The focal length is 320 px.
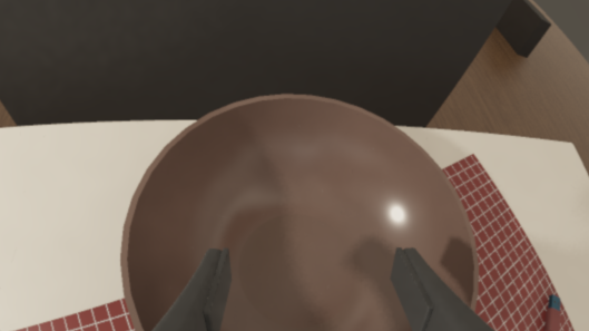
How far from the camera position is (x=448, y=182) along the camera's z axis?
154mm

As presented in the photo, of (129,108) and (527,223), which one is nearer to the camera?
(527,223)

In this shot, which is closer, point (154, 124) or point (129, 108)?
point (154, 124)

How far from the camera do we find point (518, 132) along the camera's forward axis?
1.614 meters

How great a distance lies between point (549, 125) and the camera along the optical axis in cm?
175.9

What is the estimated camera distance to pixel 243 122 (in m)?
0.165

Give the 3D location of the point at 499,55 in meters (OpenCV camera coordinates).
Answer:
(1.644, -0.892, 2.109)

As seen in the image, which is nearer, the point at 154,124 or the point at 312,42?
the point at 154,124

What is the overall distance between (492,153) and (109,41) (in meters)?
0.498

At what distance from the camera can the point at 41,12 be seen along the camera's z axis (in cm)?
31.6

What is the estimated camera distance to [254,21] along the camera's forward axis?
40.9cm

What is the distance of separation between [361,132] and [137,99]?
0.457 metres

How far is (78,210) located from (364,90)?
49.0 centimetres

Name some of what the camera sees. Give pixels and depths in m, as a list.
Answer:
- USB stick (552,315): 0.165 m
- bowl (296,234): 0.176 m

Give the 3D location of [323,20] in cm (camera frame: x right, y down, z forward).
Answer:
(4.1, -20.3, 41.8)

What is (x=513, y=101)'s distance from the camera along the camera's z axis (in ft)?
5.845

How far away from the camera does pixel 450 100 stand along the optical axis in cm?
161.0

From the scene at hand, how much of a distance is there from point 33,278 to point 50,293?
1.6 centimetres
